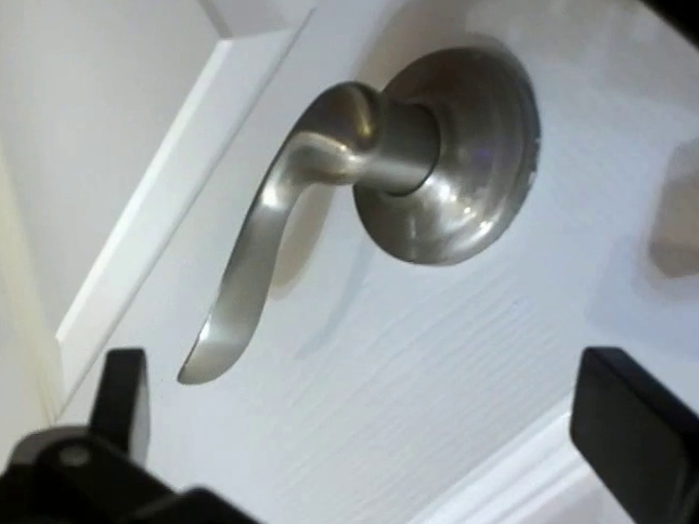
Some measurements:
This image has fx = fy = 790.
Find the distance between the surface at (393, 364) and the surface at (541, 364). (in mm) Number only. 52
Find the distance between the surface at (94, 300) and the surface at (606, 40). (in mm) Number only. 301
farther from camera: the surface at (657, 80) or the surface at (393, 364)? surface at (393, 364)
Need depth of the surface at (227, 144) from the camera. (in mm) Number only. 355
Which one's nearer, the surface at (94, 300) or the surface at (541, 364)? surface at (541, 364)
When you look at this photo, can you tell me which of the two, the surface at (606, 40) or the surface at (251, 107), is positioned farther away from the camera that took it? surface at (251, 107)
How distant is the surface at (657, 80) from the surface at (227, 144)? (in mm) Number only. 193
